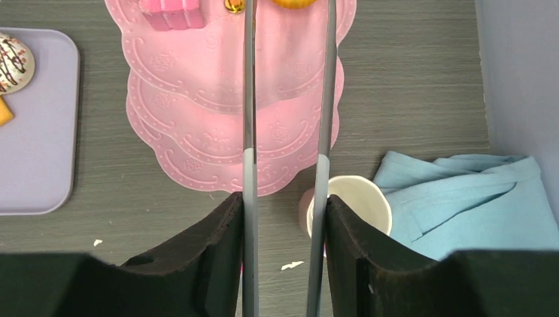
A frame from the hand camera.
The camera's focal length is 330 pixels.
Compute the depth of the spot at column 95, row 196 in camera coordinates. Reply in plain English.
The camera sees the spot at column 95, row 196 at a depth of 39.4 centimetres.
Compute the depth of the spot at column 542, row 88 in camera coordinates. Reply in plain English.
The camera sees the spot at column 542, row 88 at a depth of 37.9 centimetres.
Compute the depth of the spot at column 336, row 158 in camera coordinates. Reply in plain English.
The camera sees the spot at column 336, row 158 at a depth of 41.9 centimetres.
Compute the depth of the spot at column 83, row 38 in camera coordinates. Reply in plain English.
The camera sees the spot at column 83, row 38 at a depth of 41.1 centimetres.
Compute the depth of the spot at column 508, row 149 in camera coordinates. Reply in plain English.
The camera sees the spot at column 508, row 149 at a depth of 42.6 centimetres.
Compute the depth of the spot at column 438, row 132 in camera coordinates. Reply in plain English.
The camera sees the spot at column 438, row 132 at a depth of 43.3 centimetres.
